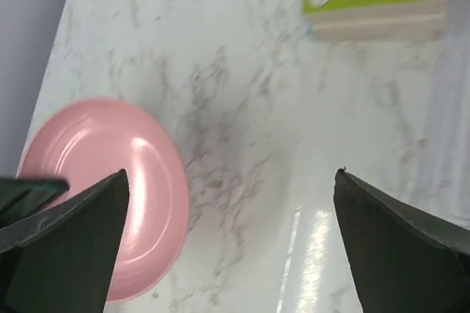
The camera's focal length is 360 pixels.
### Along the approach vector, what's the offset from the TCP to the plain pink round plastic plate at (93, 138)?
[a] 7.5 centimetres [b] 15.7 centimetres
b

### Quick one: lateral offset from the jaws to the plain pink round plastic plate at (93, 138)?
[a] 14.4 centimetres left [b] 14.4 centimetres right
a

